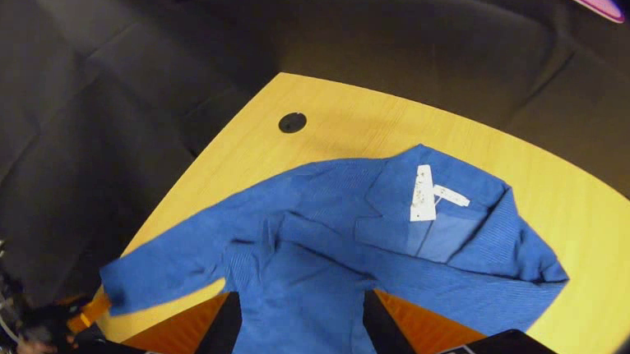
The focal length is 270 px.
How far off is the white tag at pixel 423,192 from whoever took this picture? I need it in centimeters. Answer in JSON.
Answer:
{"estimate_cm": 34.2}
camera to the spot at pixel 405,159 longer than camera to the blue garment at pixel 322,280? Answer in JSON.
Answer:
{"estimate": true}
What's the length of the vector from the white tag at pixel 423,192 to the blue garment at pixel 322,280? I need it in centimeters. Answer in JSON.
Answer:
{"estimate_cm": 18.9}
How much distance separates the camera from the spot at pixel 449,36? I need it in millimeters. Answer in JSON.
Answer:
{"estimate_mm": 261}
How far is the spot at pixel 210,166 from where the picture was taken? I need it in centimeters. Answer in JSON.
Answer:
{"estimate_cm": 47.7}
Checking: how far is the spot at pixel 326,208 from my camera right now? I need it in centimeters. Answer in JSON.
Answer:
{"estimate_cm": 36.6}
